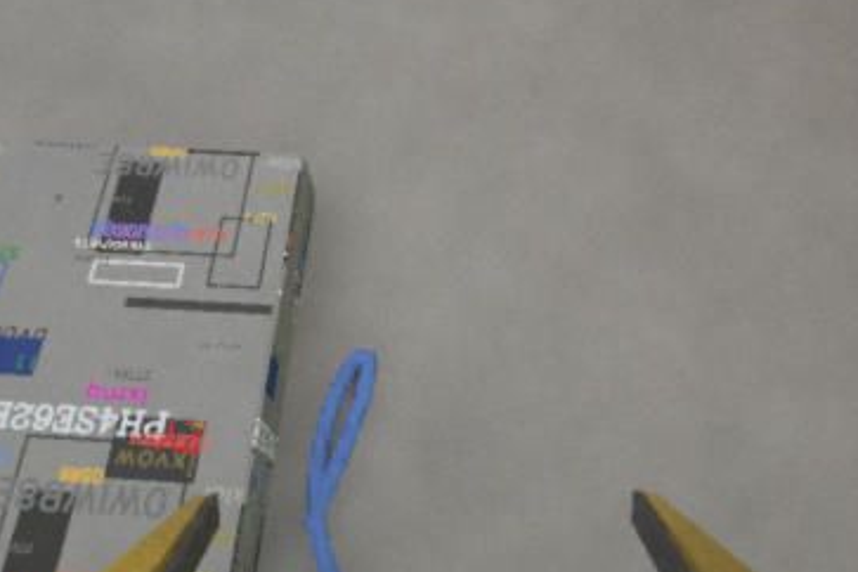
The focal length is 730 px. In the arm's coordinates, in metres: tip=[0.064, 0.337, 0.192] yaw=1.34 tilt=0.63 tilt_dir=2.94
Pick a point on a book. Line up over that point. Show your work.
Book: at (65, 421)
Where the gripper would land if lowered vertically: (432, 548)
Gap right in the picture ≈ -0.127 m
Gap up in the picture ≈ 0.040 m
Picture right, in the arm's axes = (cos(yaw), sin(yaw)) = (cos(1.34), sin(1.34)) = (0.229, 0.973)
Picture up, in the arm's axes = (-sin(yaw), cos(yaw)) = (-0.973, 0.229)
Move = gap right · picture right + gap up · picture up = -0.127 · (0.229, 0.973) + 0.040 · (-0.973, 0.229) = (-0.068, -0.114) m
Goal = tip + move = (0.064, 0.337) + (-0.068, -0.114) = (-0.004, 0.223) m
Length of the move = √((-0.068)² + (-0.114)²) = 0.133 m
Lined up to begin with (within 0.02 m)? 0.133 ≥ 0.02, so no
